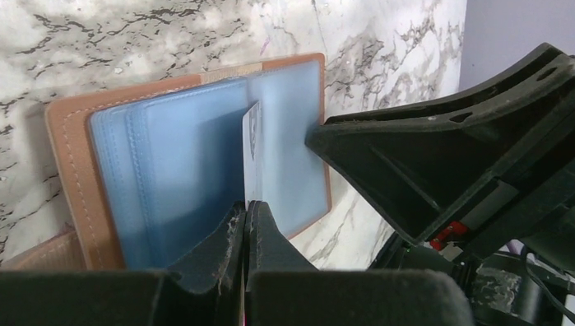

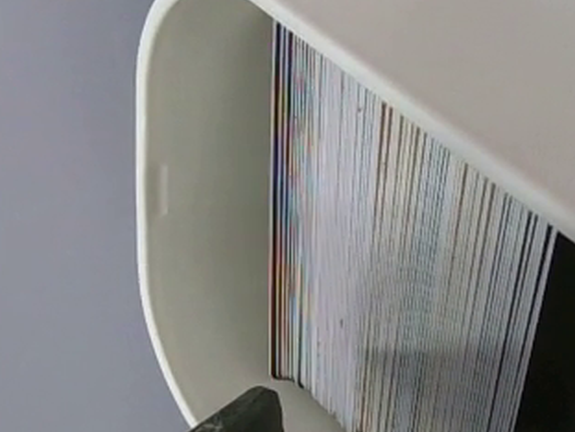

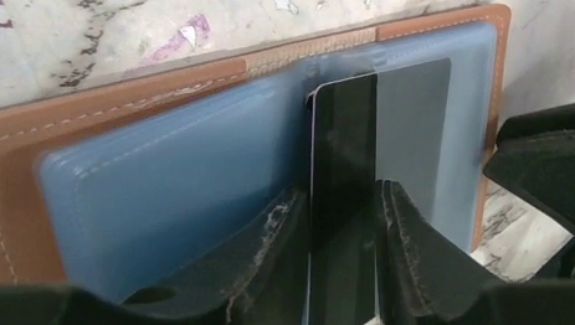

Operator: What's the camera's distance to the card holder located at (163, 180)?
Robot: About 5in
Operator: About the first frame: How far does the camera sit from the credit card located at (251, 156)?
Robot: About 6in
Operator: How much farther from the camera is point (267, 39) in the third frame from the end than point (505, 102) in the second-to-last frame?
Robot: 3in
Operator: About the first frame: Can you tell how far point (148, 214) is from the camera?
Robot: About 5in
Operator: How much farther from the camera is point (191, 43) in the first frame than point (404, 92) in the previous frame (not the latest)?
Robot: 1in
